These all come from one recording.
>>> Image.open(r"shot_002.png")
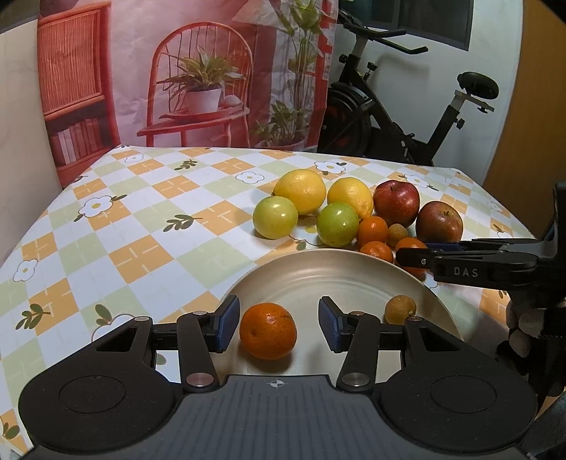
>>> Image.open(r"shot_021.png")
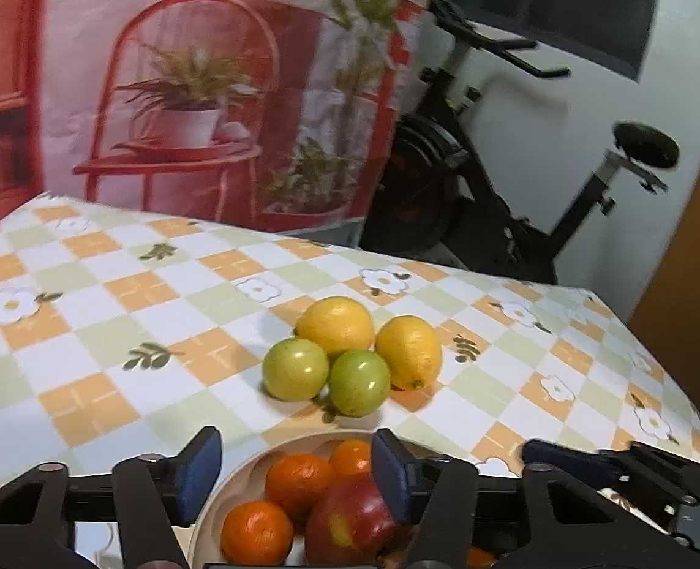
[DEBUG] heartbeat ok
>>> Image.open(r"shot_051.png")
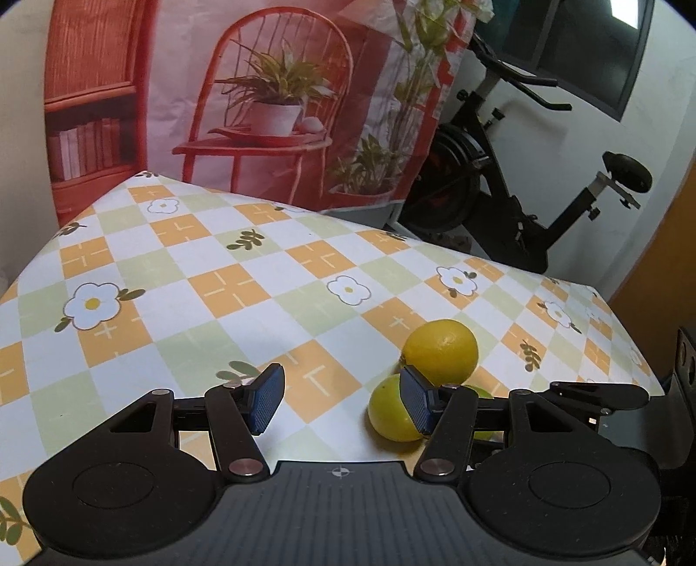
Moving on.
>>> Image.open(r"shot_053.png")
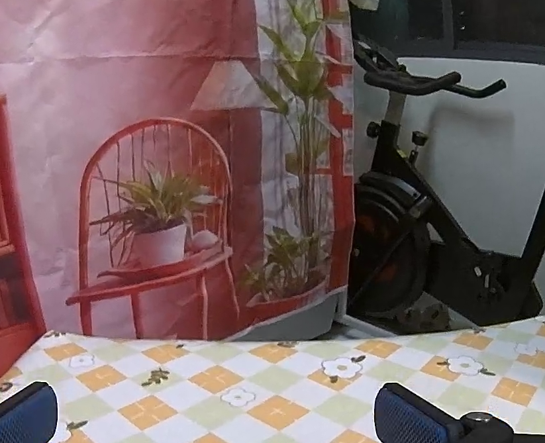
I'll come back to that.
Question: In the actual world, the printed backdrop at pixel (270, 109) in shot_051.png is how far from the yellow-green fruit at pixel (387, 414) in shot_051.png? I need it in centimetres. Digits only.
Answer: 72.5

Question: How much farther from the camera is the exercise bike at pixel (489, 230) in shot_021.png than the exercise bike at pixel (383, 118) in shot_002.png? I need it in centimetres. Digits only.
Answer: 20.1

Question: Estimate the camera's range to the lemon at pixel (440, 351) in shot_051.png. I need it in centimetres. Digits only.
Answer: 21.7

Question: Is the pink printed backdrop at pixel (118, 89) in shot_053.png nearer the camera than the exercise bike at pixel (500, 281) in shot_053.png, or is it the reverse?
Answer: pink printed backdrop

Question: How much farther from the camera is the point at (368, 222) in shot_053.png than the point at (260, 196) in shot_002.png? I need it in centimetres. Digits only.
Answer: 130.0

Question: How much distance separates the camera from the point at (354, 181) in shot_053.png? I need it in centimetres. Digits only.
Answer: 165.7

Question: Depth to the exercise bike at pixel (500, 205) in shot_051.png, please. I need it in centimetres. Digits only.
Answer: 112.2

